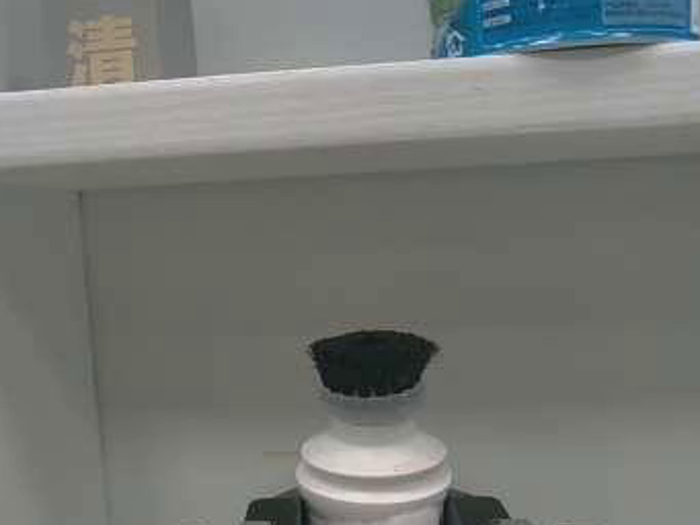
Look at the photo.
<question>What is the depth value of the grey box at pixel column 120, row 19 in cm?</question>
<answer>About 21.6cm.</answer>
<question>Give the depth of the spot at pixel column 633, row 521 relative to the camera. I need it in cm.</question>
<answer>About 27.4cm.</answer>
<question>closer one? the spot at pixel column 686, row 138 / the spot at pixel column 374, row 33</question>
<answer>The spot at pixel column 686, row 138.</answer>
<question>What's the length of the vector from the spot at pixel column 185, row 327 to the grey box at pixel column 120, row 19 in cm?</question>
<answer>About 10.9cm.</answer>
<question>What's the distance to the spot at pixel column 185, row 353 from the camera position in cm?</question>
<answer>About 28.3cm.</answer>
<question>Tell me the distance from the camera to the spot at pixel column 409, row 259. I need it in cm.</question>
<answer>About 27.8cm.</answer>
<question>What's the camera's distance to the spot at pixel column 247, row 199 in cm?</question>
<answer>About 28.0cm.</answer>
